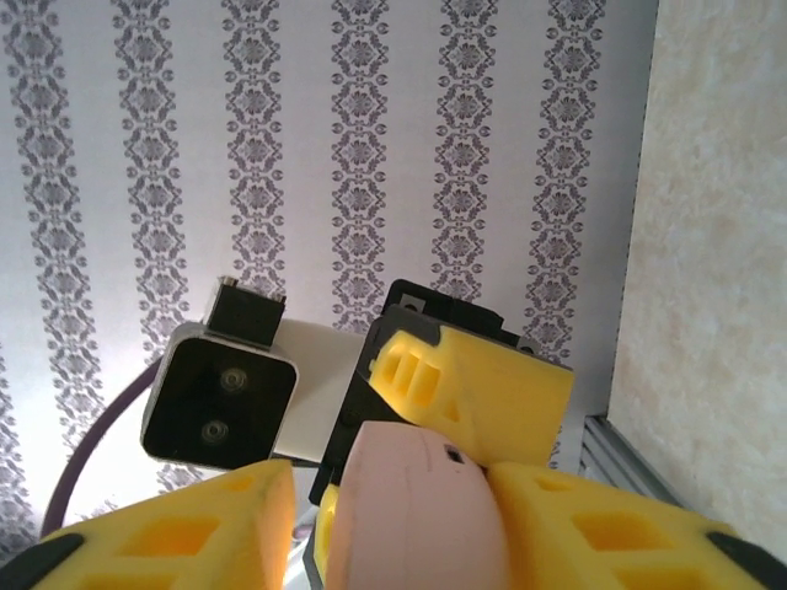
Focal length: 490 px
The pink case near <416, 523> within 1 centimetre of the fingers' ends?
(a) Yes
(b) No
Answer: b
